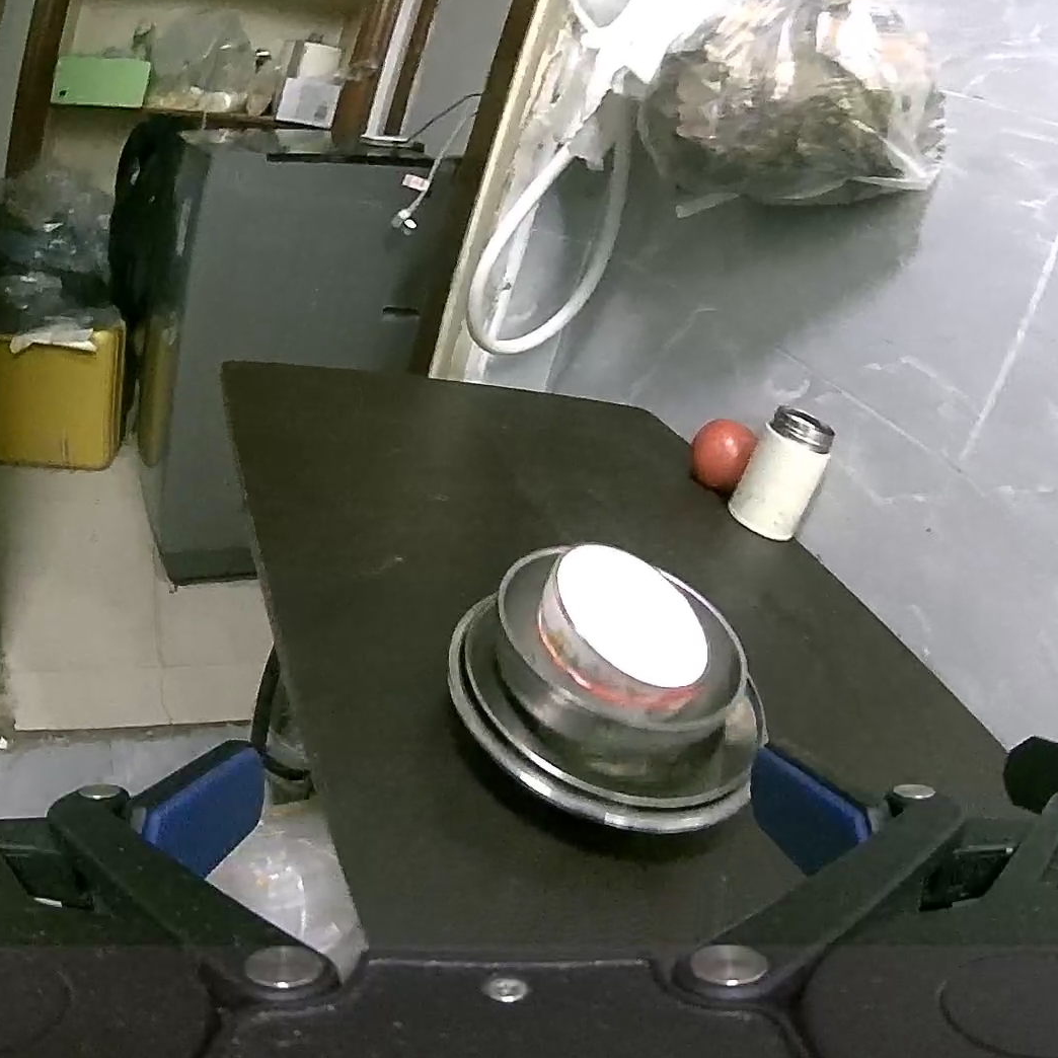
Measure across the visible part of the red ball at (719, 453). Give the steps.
Real size ≈ 6.9 cm
Endpoints: (703, 486), (735, 421)
Size in the image = sqrt((735 - 703)^2 + (486 - 421)^2) = 72 px
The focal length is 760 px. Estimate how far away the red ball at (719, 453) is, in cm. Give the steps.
Depth = focal length * real size / size in the image = 760 * 6.9 / 72 = 72.8 cm
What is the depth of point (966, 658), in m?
0.515
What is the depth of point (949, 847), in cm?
7.9
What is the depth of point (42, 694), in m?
1.125
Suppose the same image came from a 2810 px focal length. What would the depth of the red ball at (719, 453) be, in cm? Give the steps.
Depth = focal length * real size / size in the image = 2810 * 6.9 / 72 = 269.3 cm
